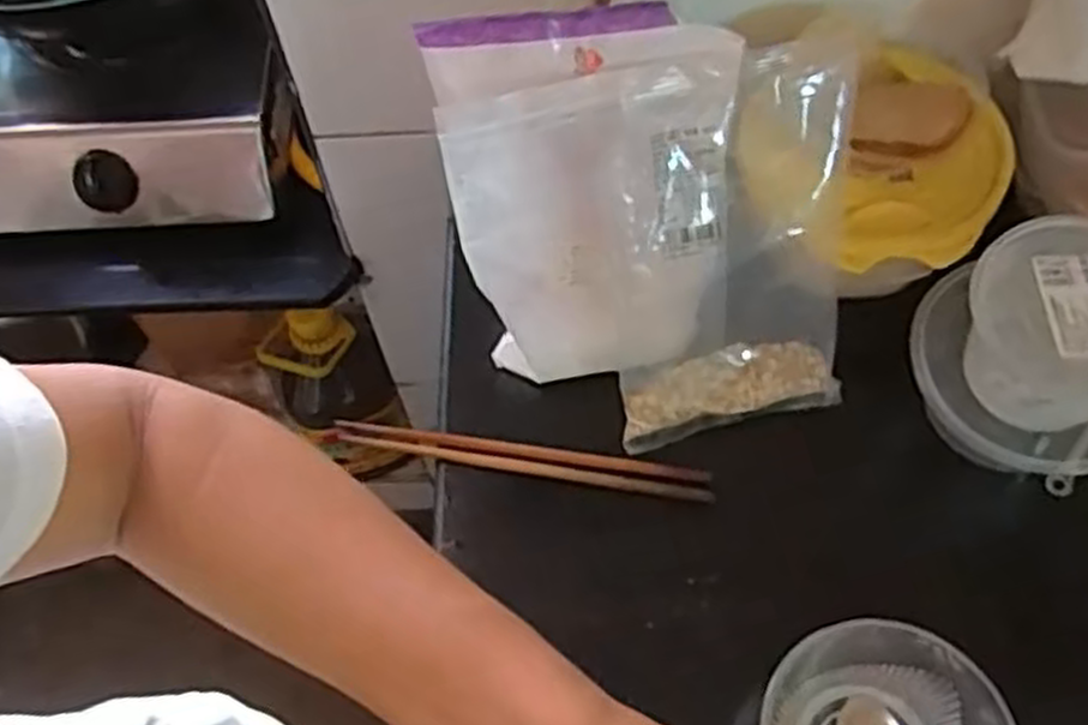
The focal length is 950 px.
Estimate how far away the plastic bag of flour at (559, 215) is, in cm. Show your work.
Endpoints: (586, 9), (583, 377)
Real size ≈ 20.3 cm
Size in pixels = √((586 - 583)² + (377 - 9)²) = 368 px
Depth = focal length · real size / size in pixels = 950 · 20.3 / 368 = 52.4 cm
